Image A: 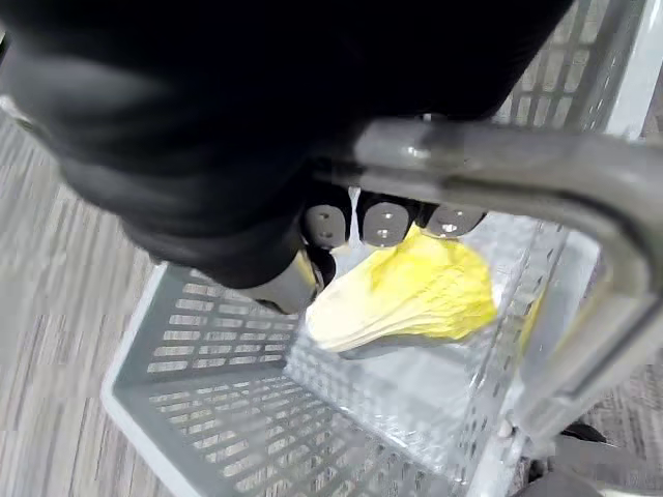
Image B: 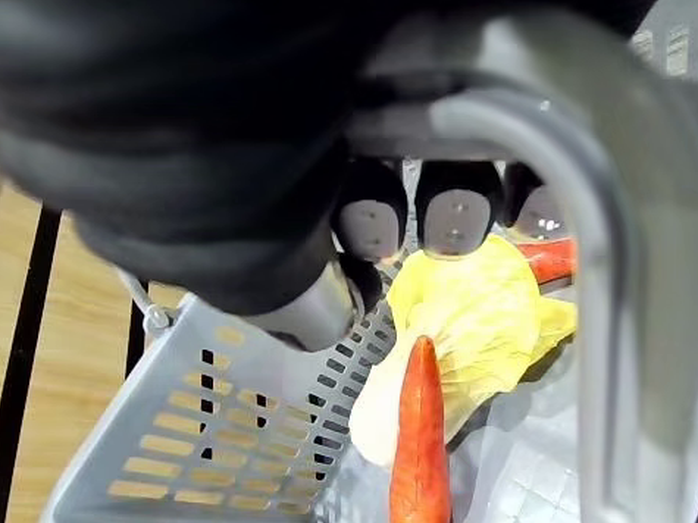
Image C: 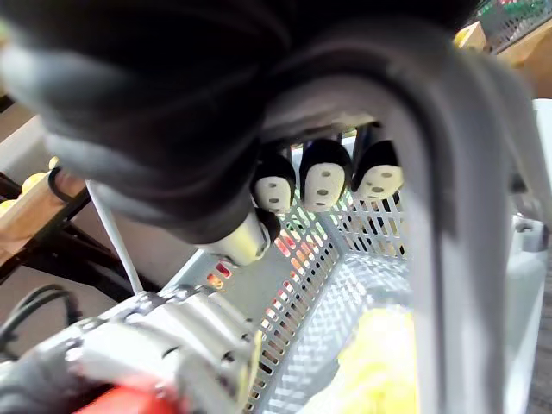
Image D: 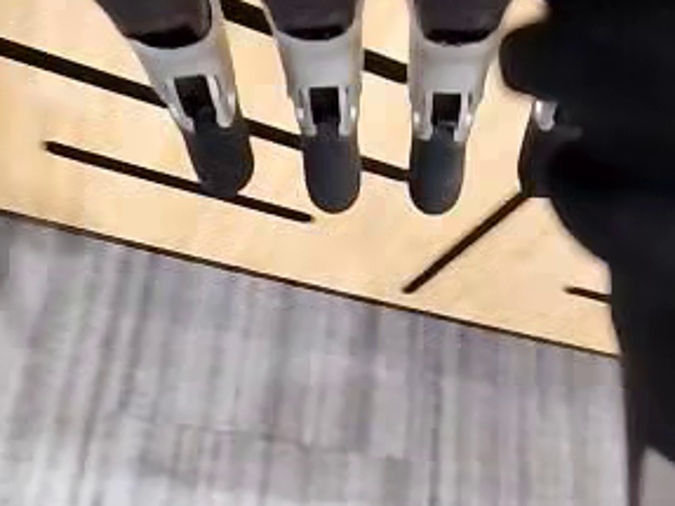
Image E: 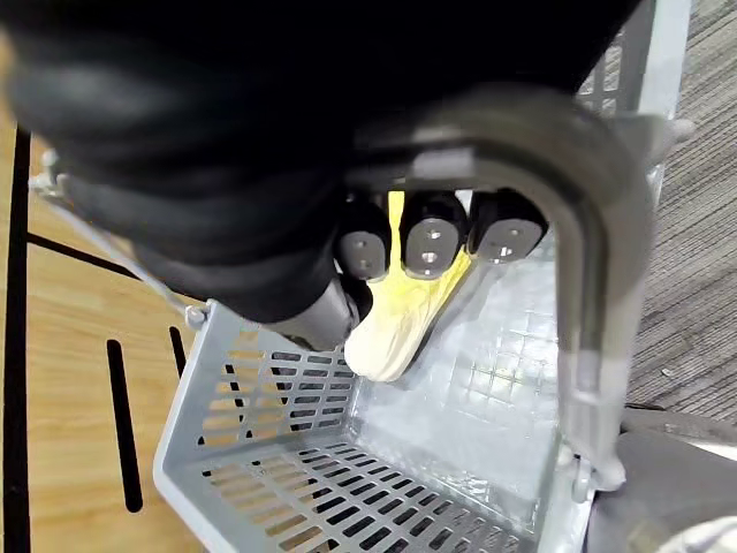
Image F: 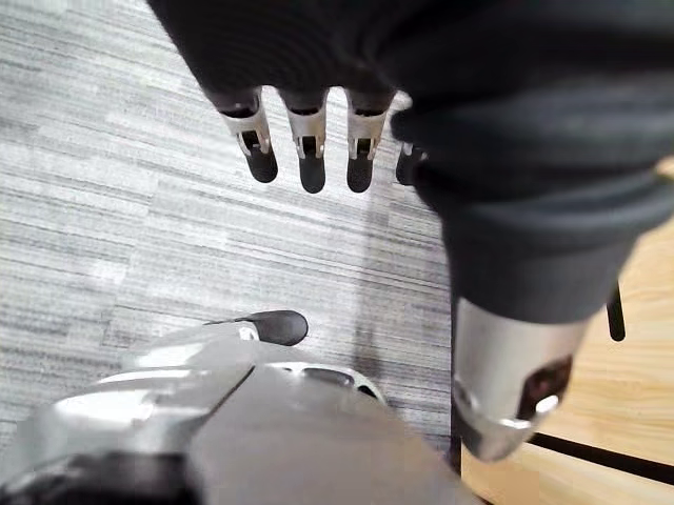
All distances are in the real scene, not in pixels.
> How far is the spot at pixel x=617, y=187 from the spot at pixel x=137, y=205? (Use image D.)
Around 534 mm.
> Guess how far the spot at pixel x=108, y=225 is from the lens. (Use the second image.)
64 mm.
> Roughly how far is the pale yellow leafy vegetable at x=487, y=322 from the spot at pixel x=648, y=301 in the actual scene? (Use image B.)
That's roughly 242 mm.
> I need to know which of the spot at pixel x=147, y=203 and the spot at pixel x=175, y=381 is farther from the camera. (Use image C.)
The spot at pixel x=175, y=381 lies farther out.
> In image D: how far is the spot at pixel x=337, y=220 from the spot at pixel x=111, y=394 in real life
Roughly 258 mm in a straight line.
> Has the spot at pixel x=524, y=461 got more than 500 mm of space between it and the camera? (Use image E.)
No.
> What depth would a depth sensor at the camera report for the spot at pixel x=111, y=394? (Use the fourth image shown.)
That's 632 mm.
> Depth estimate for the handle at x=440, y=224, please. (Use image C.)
54 mm or so.
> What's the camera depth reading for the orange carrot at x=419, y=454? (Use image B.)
About 282 mm from the camera.
